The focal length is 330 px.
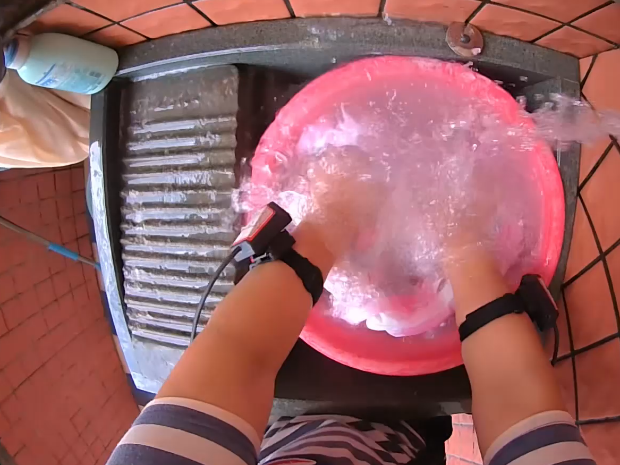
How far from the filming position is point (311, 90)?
376mm

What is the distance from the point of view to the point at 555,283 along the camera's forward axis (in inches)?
14.63

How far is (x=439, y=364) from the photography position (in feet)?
1.390

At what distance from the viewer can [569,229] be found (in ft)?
1.135

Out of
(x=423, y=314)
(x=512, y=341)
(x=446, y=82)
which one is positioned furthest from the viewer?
(x=423, y=314)

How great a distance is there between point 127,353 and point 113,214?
0.783 ft

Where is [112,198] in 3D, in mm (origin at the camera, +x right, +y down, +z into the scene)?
(-306, -50, 434)

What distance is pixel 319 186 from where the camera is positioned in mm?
409

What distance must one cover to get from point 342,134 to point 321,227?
12.1 centimetres

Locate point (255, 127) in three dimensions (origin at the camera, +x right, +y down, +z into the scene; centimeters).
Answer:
(-7.9, -14.8, 44.5)

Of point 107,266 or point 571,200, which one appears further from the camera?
point 107,266

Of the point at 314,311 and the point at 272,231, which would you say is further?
the point at 314,311

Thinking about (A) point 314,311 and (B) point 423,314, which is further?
(A) point 314,311

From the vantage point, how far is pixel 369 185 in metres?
0.394

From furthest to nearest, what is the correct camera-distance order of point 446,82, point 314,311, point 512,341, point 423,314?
point 314,311
point 423,314
point 446,82
point 512,341

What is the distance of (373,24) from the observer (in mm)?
318

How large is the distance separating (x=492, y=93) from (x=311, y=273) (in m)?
0.304

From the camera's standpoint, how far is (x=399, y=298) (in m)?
0.426

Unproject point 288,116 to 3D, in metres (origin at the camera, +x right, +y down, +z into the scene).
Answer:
(-0.029, -0.144, 0.389)

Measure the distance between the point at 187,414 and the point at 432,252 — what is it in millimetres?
324

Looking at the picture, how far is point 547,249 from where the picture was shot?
357 millimetres

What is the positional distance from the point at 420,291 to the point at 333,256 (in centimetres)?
14.7

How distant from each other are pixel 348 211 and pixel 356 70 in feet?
0.576
